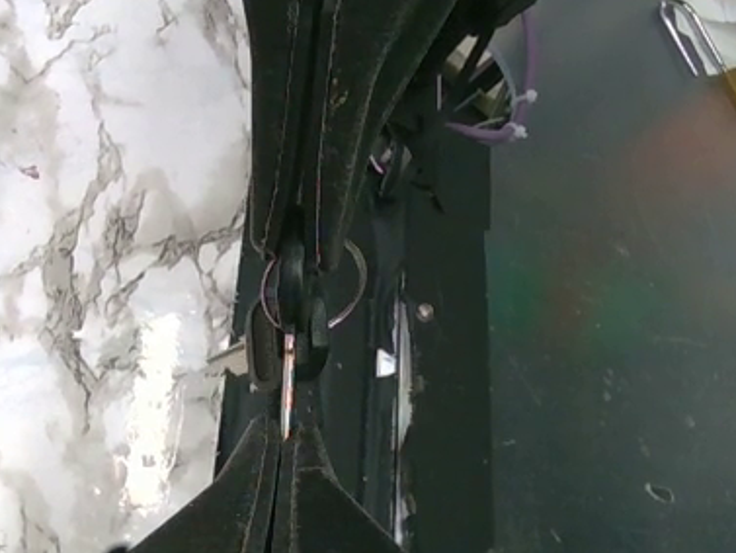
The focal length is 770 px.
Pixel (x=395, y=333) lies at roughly 42.9 centimeters from the camera.
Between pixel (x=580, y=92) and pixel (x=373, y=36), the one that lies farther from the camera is pixel (x=580, y=92).
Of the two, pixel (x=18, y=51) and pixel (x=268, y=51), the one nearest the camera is pixel (x=268, y=51).
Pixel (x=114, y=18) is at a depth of 41.5 centimeters.
